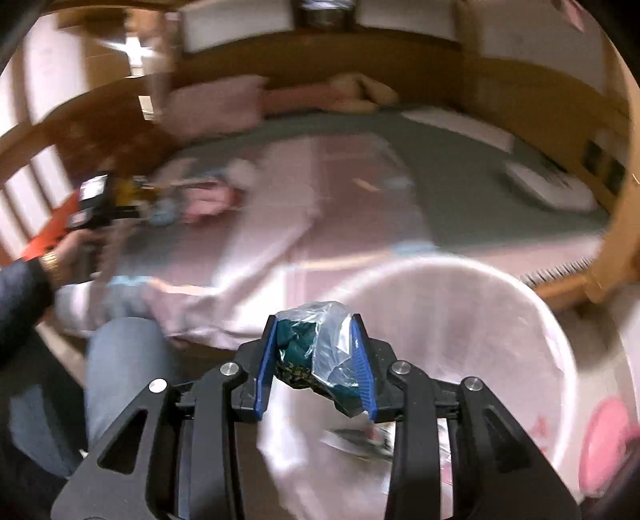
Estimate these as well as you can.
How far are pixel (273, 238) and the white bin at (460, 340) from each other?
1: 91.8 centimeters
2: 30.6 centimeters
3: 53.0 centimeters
2: 30.6 centimeters

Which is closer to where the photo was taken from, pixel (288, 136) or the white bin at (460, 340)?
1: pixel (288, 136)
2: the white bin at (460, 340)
2: the white bin at (460, 340)

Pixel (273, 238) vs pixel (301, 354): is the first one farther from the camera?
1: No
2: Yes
2: Yes

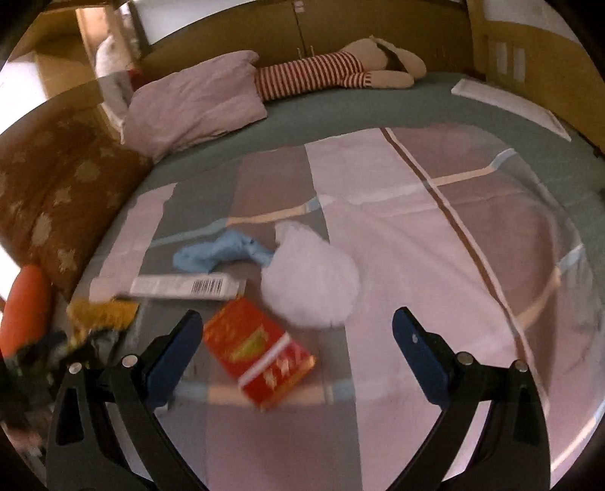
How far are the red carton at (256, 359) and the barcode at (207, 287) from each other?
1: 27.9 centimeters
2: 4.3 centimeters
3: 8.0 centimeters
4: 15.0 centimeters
3: 8.0 centimeters

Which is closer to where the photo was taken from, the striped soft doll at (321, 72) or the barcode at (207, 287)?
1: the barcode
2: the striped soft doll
1: the barcode

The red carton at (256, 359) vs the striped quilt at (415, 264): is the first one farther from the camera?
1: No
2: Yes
1: No

